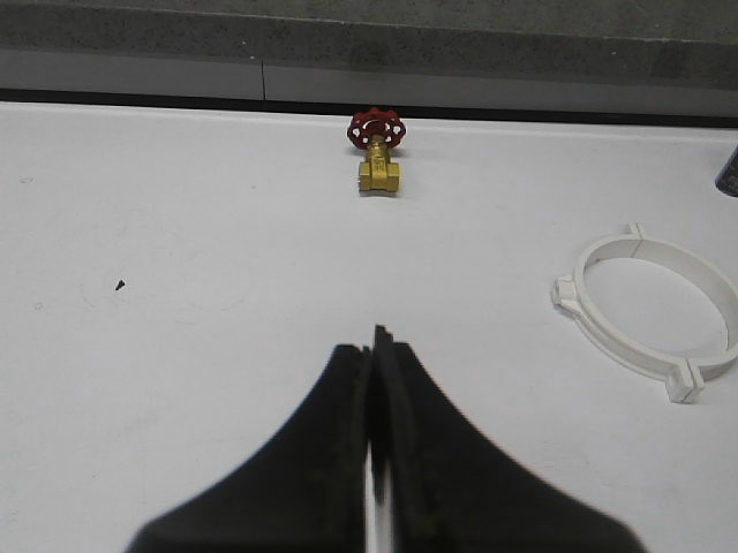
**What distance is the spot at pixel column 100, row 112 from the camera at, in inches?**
21.4

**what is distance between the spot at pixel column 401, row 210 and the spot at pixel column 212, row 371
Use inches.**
8.2

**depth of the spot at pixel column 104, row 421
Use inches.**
13.0

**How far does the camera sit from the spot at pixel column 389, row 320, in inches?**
15.6

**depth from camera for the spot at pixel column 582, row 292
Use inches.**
15.9

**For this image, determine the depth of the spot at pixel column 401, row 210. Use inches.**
18.9

